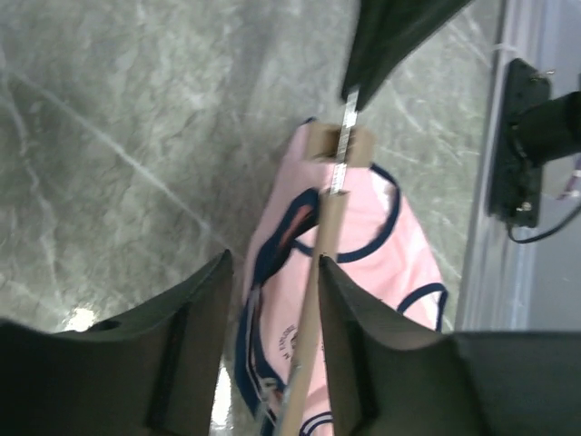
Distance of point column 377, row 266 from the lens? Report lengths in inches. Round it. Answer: It's about 12 in away.
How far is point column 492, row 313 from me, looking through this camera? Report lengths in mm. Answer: 364 mm, roughly.
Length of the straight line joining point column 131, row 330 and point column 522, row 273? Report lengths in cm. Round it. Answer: Approximately 43 cm.
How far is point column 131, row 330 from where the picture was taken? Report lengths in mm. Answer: Roughly 70 mm from the viewpoint.
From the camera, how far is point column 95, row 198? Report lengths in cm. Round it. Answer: It's 24 cm away.
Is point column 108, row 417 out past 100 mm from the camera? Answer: No.
